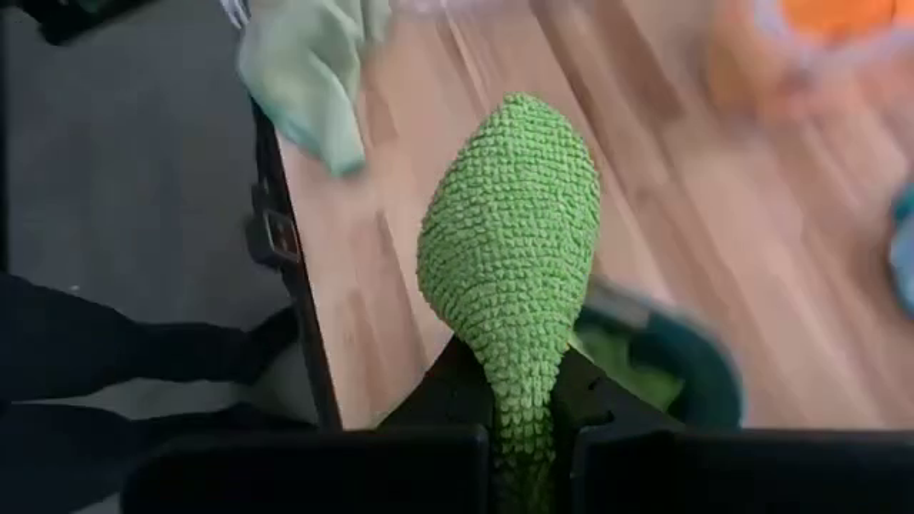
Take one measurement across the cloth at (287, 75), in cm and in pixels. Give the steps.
Actual size ~ 12.4 cm
Opposite edges: (239, 67), (357, 87)
Apparent size = sqrt((357 - 239)**2 + (87 - 67)**2) = 120 px
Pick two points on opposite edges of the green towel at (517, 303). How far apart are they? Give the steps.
Actual size ~ 3.2 cm
Opposite edges: (419, 287), (577, 314)
Apparent size = sqrt((577 - 419)**2 + (314 - 287)**2) = 160 px
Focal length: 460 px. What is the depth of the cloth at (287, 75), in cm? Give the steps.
Depth = focal length * actual size / apparent size = 460 * 12.4 / 120 = 47.5 cm
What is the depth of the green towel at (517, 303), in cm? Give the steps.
Depth = focal length * actual size / apparent size = 460 * 3.2 / 160 = 9.2 cm
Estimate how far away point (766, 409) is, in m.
0.357
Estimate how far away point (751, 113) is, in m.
0.421
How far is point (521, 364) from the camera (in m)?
0.077
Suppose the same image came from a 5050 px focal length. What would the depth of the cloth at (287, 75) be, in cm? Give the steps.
Depth = focal length * actual size / apparent size = 5050 * 12.4 / 120 = 521.8 cm
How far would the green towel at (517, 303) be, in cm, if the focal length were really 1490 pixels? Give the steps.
Depth = focal length * actual size / apparent size = 1490 * 3.2 / 160 = 29.8 cm
